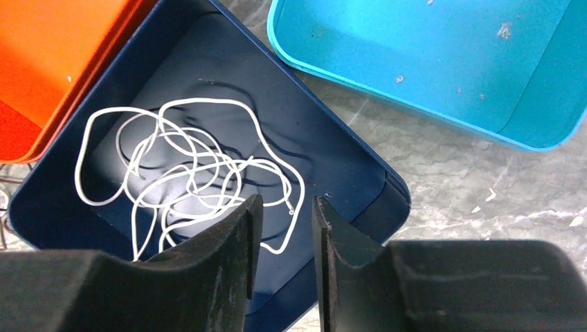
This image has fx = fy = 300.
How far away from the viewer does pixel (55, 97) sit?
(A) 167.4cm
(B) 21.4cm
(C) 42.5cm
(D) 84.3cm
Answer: (B)
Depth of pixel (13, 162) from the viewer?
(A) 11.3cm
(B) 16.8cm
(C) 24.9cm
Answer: (B)
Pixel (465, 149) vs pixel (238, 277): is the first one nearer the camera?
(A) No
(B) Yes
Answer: (A)
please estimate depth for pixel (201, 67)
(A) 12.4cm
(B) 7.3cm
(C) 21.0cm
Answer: (C)
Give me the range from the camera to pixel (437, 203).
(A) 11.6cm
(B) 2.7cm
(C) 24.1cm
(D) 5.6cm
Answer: (C)
